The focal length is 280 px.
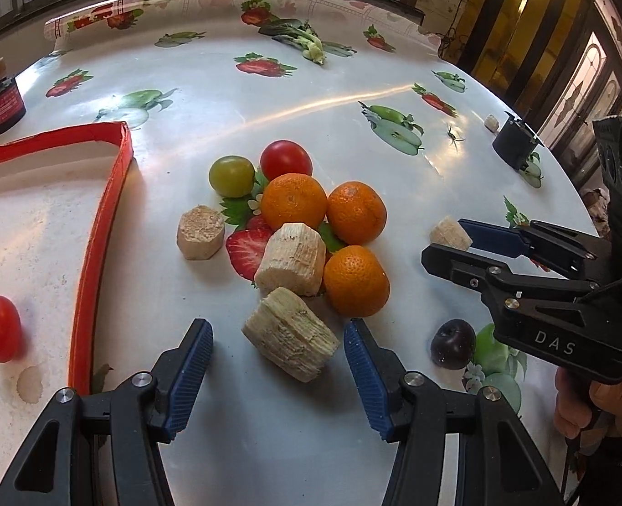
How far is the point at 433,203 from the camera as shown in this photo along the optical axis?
0.215 metres

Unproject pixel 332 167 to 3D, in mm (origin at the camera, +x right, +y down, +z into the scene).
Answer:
(17, -64, 205)

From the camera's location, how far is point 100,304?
0.112 metres

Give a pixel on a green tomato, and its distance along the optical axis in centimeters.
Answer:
(232, 175), 15.3 centimeters

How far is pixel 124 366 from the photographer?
0.102m

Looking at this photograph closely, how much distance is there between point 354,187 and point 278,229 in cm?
4.9

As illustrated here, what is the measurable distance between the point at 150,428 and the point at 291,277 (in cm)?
8.5

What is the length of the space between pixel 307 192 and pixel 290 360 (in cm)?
8.4

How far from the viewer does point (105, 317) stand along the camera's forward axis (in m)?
0.110

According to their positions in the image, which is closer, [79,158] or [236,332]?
[236,332]

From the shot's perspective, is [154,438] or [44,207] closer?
[154,438]

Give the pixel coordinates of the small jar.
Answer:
[2,102]

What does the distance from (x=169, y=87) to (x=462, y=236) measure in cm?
29.7

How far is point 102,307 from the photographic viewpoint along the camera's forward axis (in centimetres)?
11.2

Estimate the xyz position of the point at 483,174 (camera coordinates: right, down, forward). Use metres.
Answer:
(0.206, -0.090, 0.276)

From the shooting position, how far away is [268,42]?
1.161 ft

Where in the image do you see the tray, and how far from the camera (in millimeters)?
(102,244), 114 millimeters

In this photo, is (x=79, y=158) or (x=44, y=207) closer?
(x=44, y=207)

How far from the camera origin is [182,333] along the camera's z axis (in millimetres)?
119

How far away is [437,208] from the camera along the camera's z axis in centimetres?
21.3
